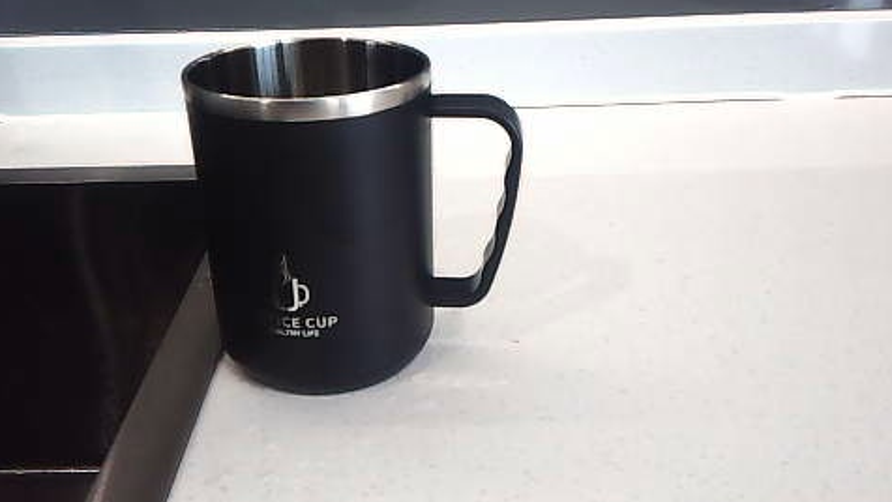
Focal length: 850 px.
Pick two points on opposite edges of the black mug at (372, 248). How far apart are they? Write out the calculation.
Real size: about 12.1 cm
Opposite edges: (341, 38), (392, 375)
Size in the image = sqrt((392 - 341)^2 + (375 - 38)^2) = 341 px
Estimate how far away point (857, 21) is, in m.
0.572
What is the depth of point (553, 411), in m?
0.288
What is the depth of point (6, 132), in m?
0.582
